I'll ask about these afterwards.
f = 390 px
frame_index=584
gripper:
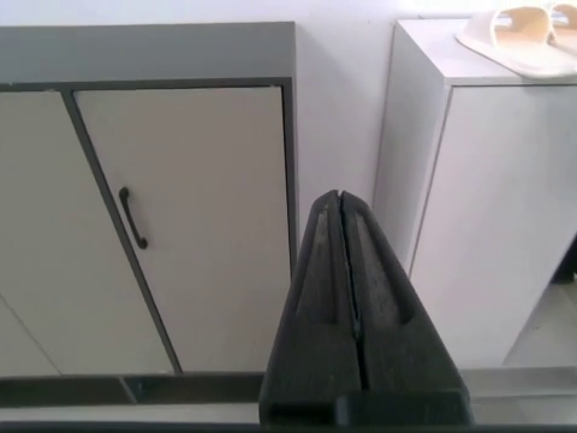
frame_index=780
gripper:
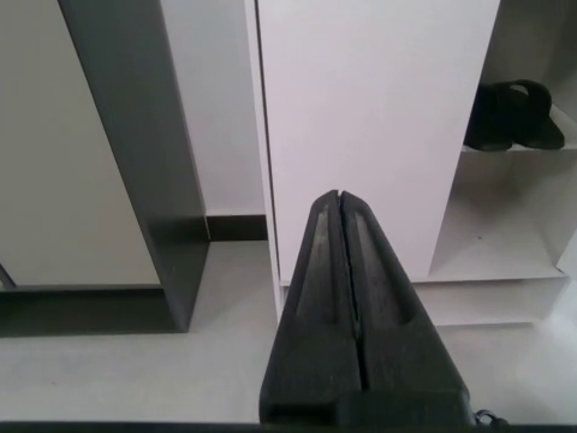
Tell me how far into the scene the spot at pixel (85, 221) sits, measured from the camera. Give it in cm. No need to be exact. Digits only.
54
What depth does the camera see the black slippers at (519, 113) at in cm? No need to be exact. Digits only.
57
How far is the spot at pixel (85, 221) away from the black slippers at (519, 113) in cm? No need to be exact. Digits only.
63
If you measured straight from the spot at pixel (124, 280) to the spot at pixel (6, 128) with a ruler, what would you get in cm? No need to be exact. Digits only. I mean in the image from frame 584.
26
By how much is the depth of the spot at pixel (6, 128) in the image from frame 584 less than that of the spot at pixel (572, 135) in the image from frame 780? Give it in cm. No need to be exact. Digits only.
8
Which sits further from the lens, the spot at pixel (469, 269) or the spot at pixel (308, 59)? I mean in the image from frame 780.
spot at pixel (469, 269)
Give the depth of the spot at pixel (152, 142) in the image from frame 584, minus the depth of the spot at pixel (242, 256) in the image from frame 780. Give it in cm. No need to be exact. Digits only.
-38
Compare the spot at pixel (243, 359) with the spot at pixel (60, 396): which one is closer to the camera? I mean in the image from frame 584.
spot at pixel (243, 359)
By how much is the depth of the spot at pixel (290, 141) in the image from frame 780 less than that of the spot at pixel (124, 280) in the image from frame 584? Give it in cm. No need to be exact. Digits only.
15
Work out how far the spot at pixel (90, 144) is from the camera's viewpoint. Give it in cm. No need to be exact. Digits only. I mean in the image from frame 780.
47
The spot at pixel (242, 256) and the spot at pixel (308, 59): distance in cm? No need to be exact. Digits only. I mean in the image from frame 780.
51
